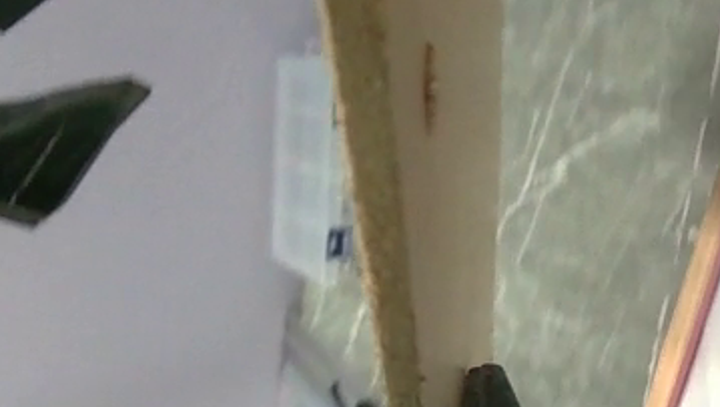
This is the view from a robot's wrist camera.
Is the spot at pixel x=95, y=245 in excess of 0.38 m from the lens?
yes
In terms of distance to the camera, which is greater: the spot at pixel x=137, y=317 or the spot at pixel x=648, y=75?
The spot at pixel x=137, y=317.
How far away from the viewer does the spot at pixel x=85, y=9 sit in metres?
It's roughly 0.812 m from the lens.
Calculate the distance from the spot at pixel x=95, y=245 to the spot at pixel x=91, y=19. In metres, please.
It's about 0.209 m.
